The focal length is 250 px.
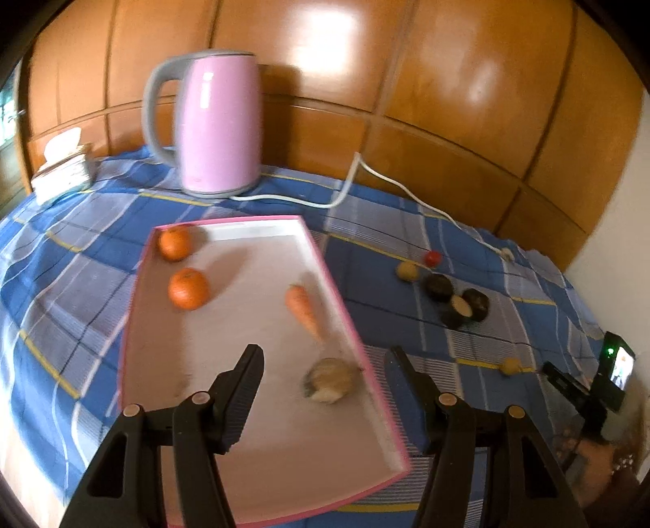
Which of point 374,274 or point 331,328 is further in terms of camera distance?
point 374,274

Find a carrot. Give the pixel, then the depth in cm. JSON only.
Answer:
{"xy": [304, 310], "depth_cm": 22.6}

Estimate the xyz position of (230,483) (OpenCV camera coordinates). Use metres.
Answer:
(-0.064, 0.140, 0.123)

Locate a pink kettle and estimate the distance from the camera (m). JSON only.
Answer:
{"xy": [215, 122], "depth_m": 0.279}

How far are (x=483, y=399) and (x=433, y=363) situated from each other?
3.05 inches

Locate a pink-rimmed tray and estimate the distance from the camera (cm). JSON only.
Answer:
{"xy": [271, 271], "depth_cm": 27.3}

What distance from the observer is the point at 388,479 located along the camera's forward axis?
0.126 meters

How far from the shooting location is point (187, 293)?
7.76 inches

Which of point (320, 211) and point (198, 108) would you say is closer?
point (198, 108)

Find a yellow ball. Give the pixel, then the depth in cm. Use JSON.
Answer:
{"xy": [406, 271], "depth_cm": 31.2}

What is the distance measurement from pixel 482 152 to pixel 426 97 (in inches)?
6.81

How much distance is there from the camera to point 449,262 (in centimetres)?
38.2

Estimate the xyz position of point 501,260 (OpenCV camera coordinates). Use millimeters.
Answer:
(345, -43, 393)

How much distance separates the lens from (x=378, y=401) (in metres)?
0.165

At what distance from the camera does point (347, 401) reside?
0.187 metres

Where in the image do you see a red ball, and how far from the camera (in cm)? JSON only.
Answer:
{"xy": [433, 257], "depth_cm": 35.2}

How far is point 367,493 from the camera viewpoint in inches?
4.60

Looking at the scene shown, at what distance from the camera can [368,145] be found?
1.505 ft

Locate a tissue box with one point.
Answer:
(61, 171)

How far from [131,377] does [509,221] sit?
0.769 m

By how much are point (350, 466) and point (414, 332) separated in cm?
16.2

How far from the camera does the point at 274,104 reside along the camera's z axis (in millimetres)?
416

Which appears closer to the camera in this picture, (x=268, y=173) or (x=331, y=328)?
(x=331, y=328)
